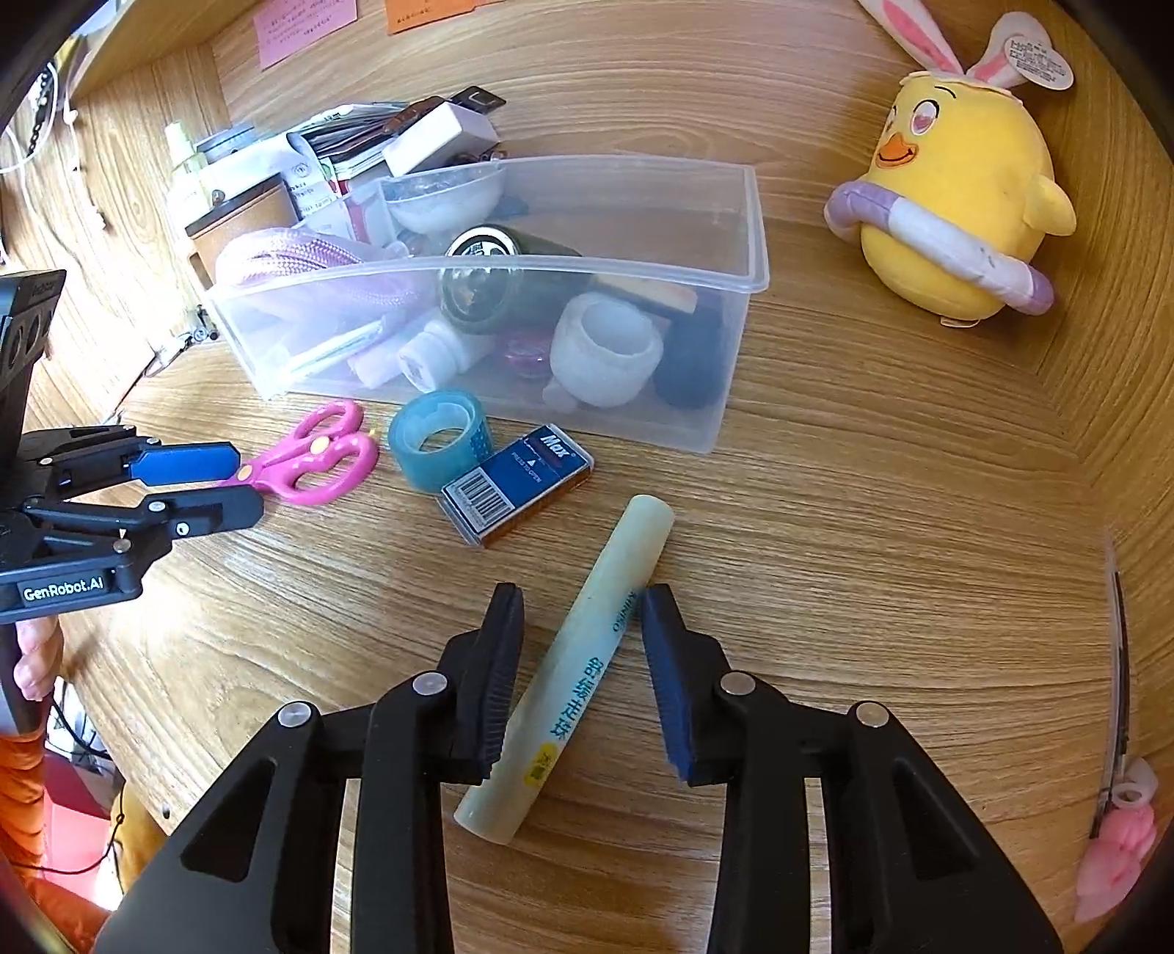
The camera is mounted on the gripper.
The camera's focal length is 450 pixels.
If the pale green tube and the blue tape roll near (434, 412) were lined up directly in front of the lens without changing how far each is from it, which would be at least partly hidden, the blue tape roll or the pale green tube?
Answer:
the blue tape roll
If both were the same real size, which would look bigger in the photo: the blue tape roll or the pale green tube?
Answer:
the pale green tube
